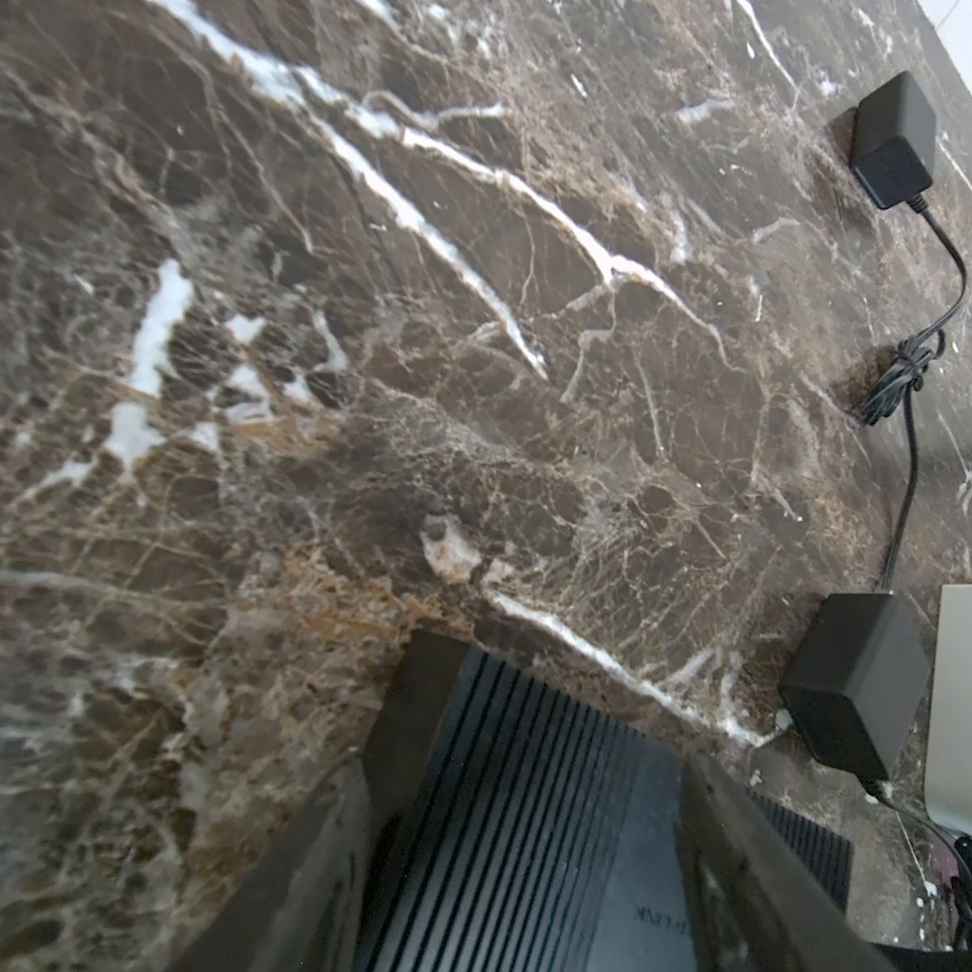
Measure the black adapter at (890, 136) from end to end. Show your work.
Physical size: about 5.6 cm
Endpoints: (868, 96), (922, 191)
Size in pixels = sqrt((922 - 868)^2 + (191 - 96)^2) = 109 px
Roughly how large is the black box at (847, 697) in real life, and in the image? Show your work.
Physical size: about 6.0 cm
Endpoints: (822, 763), (888, 595)
Size in pixels = sqrt((888 - 822)^2 + (763 - 595)^2) = 180 px
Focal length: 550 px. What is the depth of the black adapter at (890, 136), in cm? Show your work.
Depth = focal length * physical size / size in pixels = 550 * 5.6 / 109 = 28.3 cm
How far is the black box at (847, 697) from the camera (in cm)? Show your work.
Depth = focal length * physical size / size in pixels = 550 * 6.0 / 180 = 18.3 cm
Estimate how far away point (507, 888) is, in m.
0.099
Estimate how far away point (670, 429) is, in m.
0.184
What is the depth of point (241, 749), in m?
0.105
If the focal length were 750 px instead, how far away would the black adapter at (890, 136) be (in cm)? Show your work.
Depth = focal length * physical size / size in pixels = 750 * 5.6 / 109 = 38.5 cm
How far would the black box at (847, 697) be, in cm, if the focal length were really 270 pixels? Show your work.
Depth = focal length * physical size / size in pixels = 270 * 6.0 / 180 = 9.0 cm
